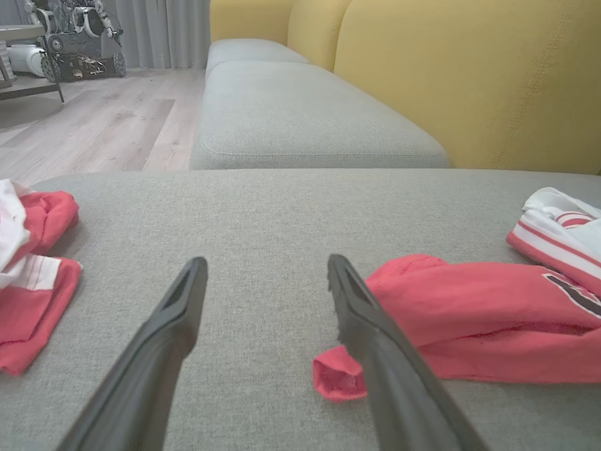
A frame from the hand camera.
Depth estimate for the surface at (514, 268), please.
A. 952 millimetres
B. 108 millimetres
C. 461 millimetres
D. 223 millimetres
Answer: D
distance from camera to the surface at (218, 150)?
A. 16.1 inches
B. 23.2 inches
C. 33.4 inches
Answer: B
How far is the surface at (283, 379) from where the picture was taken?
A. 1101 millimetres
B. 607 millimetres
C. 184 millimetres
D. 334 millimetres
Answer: C
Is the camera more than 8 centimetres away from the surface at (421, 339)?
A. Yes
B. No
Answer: A
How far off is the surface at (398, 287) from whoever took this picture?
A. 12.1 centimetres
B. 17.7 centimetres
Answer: B
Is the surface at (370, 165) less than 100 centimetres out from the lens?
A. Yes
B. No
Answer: A
